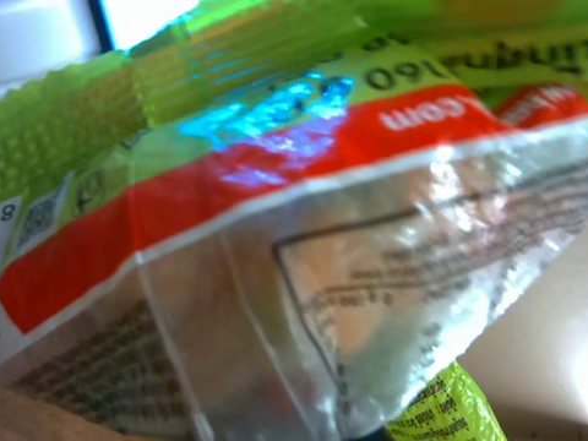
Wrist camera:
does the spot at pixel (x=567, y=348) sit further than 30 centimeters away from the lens yes
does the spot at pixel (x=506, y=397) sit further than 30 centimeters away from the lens yes
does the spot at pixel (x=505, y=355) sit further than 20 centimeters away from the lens yes
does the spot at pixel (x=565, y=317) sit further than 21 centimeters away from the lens yes
